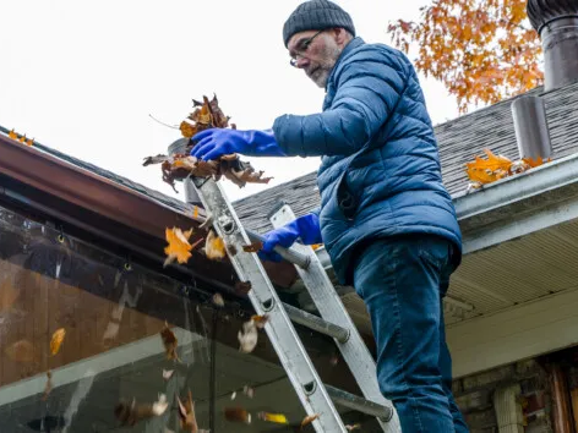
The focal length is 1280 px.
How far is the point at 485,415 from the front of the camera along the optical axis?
587 cm

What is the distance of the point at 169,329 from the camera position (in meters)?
4.95

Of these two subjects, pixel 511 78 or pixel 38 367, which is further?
pixel 511 78

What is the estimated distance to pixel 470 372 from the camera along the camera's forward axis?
232 inches

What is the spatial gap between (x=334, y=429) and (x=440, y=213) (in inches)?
34.2

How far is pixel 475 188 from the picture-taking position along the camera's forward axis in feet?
16.3

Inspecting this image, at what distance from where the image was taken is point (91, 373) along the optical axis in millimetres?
4643

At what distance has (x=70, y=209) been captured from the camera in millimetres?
4710

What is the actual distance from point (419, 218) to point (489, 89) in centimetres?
1243

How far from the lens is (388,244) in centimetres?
454

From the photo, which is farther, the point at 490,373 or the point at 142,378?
the point at 490,373

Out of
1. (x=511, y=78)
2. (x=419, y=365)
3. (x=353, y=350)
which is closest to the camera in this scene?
(x=419, y=365)

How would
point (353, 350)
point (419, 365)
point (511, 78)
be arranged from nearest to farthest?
point (419, 365) → point (353, 350) → point (511, 78)

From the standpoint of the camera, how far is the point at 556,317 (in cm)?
570

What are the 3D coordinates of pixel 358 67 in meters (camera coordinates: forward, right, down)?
(4.77, 0.26, -0.55)

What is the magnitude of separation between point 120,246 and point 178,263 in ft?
0.88

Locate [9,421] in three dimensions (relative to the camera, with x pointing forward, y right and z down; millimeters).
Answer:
(4239, -924, 678)

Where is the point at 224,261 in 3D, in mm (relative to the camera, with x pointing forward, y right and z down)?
(5213, -262, 182)

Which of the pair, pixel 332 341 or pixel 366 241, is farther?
pixel 332 341

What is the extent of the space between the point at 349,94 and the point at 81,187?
1026 millimetres

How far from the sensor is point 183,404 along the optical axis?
4863 mm

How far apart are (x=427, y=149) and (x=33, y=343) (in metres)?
1.61

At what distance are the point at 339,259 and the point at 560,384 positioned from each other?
1543mm
